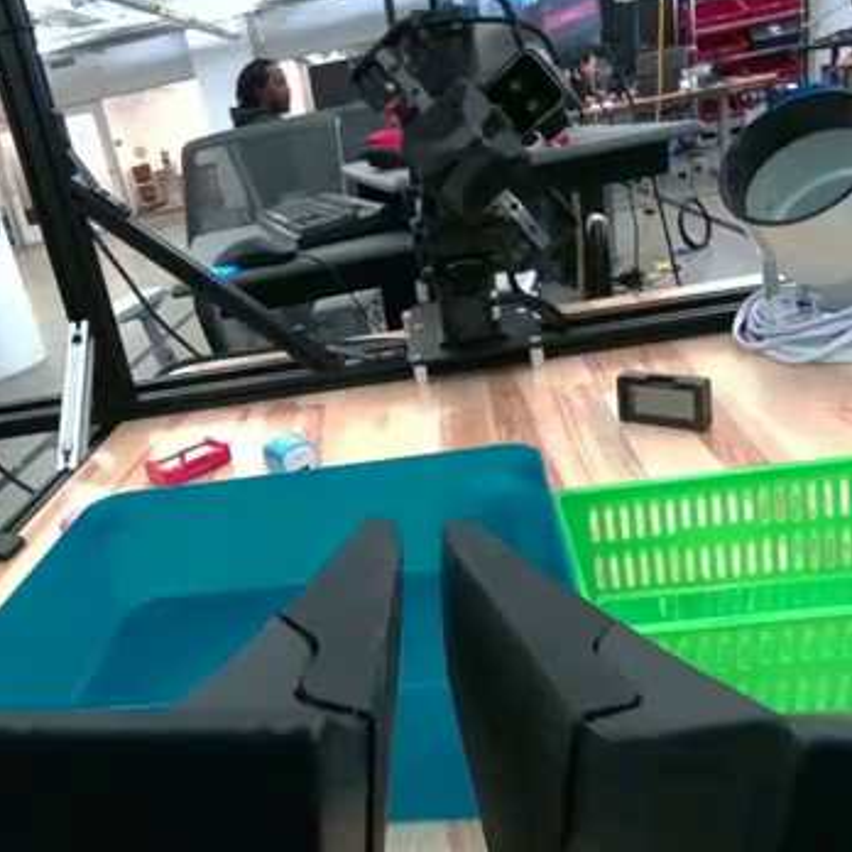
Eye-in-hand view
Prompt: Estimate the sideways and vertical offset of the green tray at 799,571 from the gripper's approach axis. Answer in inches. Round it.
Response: right 8 in and down 6 in

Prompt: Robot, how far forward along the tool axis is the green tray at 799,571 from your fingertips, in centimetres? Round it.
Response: approximately 23 cm

